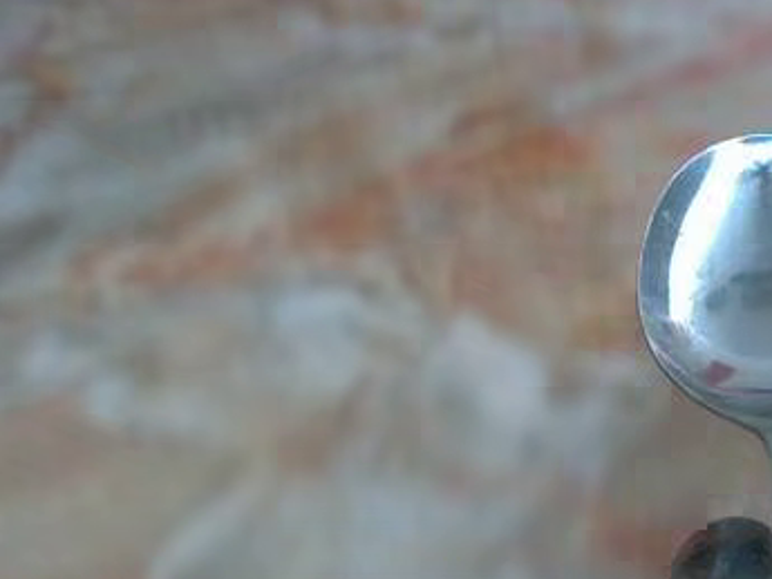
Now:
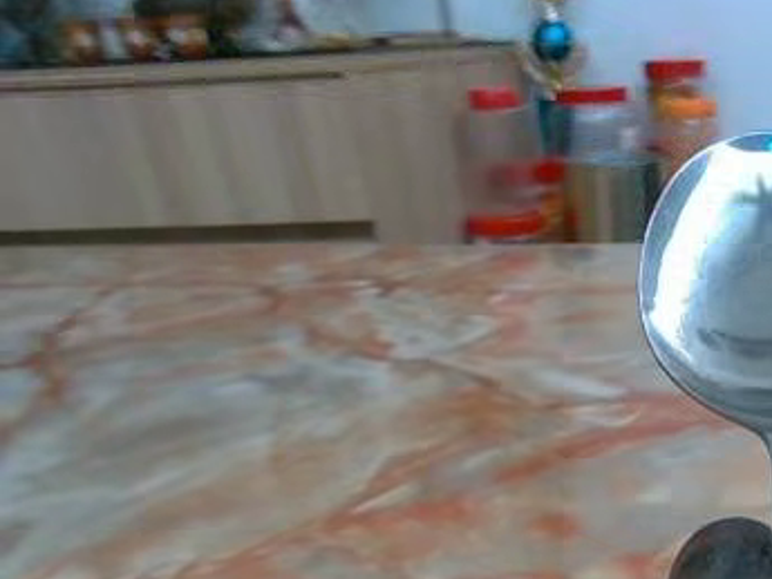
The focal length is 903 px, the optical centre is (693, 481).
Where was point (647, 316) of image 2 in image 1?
moved
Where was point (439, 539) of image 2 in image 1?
[550, 172]
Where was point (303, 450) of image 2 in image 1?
[358, 113]
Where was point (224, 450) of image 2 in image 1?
[267, 123]
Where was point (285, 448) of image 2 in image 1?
[336, 114]
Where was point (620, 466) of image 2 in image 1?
[742, 86]
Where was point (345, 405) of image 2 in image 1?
[393, 69]
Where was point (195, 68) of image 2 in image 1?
out of view
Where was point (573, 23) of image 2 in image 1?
out of view
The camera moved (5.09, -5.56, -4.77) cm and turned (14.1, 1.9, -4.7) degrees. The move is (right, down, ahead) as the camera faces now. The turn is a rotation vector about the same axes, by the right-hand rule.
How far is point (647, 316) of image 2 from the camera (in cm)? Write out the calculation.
Match in image 1: it moved, so can't triangulate
Depth by eye ≈ 13.0 cm
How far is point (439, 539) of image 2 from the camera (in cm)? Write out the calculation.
Match in image 1: (550, 172)
Lens distortion: small
With the camera's turn undone = (550, 172) rotated by (-14.1, -1.9, 4.7) degrees = (543, 393)
Disparity in y = 393 − 539 = -146 px
Pixels from centre = 393 − 481 = -88 px
Depth = (focal length × move down − pixels from centre × move ahead) ÷ disparity = (903 × (-5.56) − (-88) × (-4.77)) ÷ (-146) = (-5020.68 − 419.76) ÷ (-146) = -5440.44 ÷ (-146) = 37.3 cm
